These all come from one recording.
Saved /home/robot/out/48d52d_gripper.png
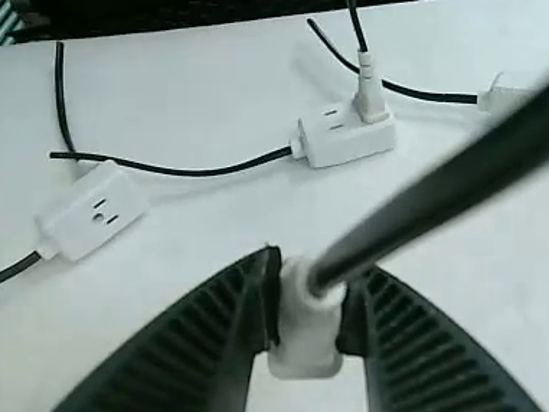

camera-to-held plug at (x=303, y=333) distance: 124 mm.
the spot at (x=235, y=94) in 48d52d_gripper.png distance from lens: 381 mm.
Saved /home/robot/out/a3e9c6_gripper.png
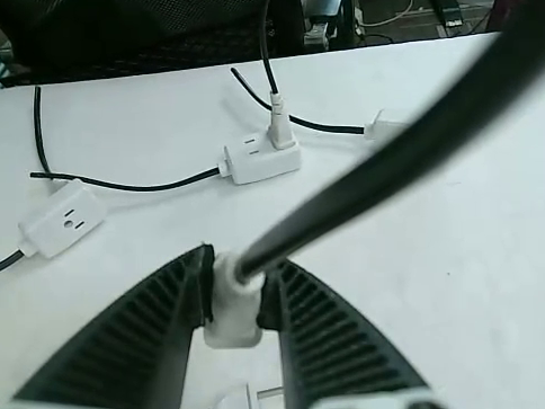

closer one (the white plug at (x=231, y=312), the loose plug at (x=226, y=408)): The white plug.
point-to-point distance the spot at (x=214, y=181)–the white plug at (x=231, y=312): 220 mm.
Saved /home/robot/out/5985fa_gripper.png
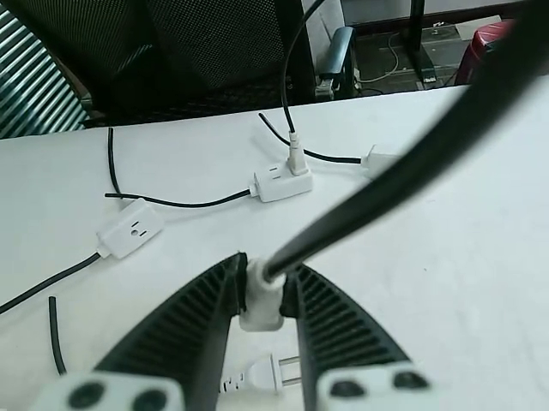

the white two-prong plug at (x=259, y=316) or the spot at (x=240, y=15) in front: The white two-prong plug at (x=259, y=316).
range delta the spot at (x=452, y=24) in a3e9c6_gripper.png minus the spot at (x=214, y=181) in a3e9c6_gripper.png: 865 mm.
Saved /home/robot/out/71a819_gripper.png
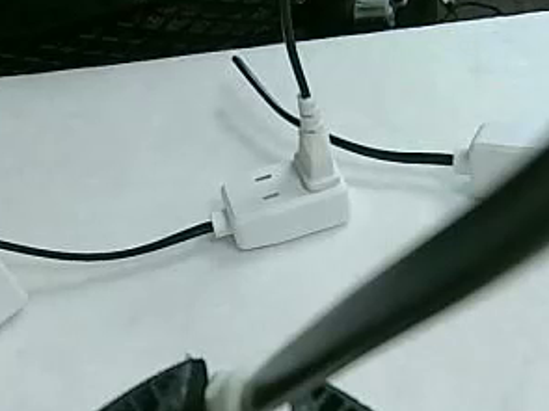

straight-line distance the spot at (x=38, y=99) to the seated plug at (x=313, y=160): 176 mm.
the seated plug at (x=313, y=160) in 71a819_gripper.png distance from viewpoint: 310 mm.
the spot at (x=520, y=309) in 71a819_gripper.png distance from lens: 290 mm.
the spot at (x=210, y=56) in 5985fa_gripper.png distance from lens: 564 mm.
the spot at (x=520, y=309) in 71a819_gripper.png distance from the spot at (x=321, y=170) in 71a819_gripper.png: 86 mm.
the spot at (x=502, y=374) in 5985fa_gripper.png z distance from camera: 216 mm.
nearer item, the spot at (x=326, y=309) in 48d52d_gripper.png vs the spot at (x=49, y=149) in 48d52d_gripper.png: The spot at (x=326, y=309) in 48d52d_gripper.png.
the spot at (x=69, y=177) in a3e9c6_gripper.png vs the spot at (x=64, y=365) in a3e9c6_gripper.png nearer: The spot at (x=64, y=365) in a3e9c6_gripper.png.
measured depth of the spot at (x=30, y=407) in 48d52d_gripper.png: 297 mm.
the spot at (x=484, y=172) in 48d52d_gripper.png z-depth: 64 mm.
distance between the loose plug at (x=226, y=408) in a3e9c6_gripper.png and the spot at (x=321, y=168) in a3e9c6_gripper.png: 154 mm.
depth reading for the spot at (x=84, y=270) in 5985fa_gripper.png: 328 mm.
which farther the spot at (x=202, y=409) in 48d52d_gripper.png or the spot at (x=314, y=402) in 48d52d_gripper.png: The spot at (x=314, y=402) in 48d52d_gripper.png.
